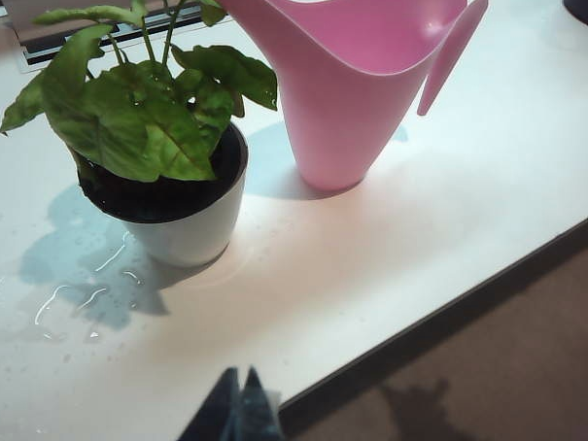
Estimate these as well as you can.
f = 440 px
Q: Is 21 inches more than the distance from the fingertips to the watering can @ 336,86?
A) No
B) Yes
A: B)
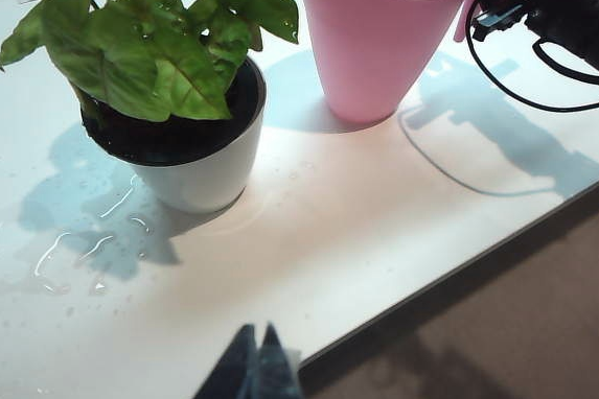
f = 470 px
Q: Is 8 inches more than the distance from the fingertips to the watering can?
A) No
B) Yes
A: A)
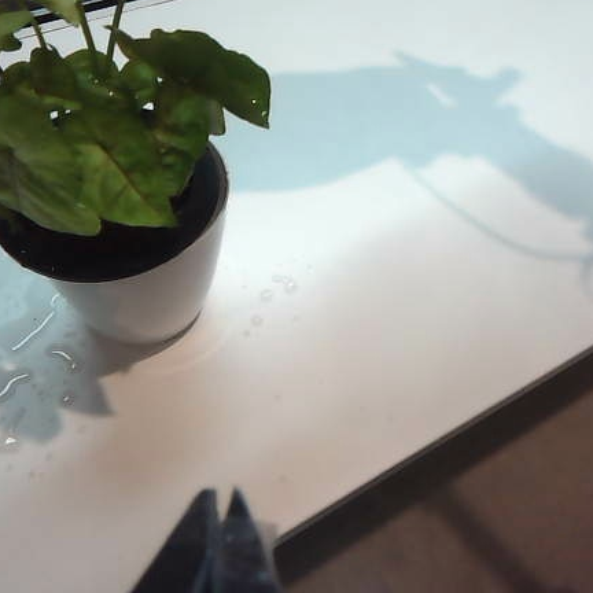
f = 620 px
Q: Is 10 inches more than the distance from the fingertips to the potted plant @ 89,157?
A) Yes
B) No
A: A)
